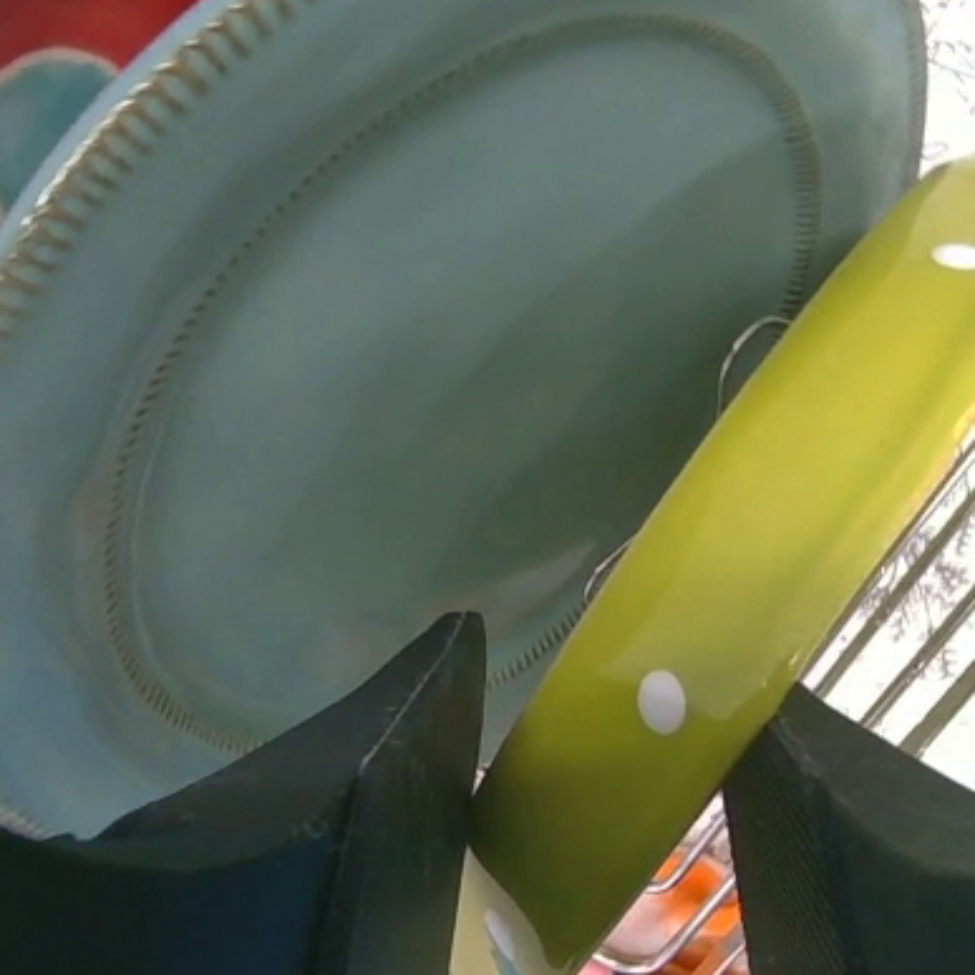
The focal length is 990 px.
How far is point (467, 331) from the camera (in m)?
0.176
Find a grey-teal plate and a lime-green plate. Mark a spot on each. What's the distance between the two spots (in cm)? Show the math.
Grey-teal plate: pixel (351, 331), depth ≈ 15.4 cm
Lime-green plate: pixel (832, 444), depth ≈ 11.6 cm
Offset in the image plane ≈ 6.9 cm
Depth offset = 15.4 − 11.6 = 3.8 cm
Distance = √(offset in the image plane² + depth offset²) = √(6.9² + 3.8²) = 7.9 cm
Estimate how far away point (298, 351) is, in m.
0.148
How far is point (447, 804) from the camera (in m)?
0.092
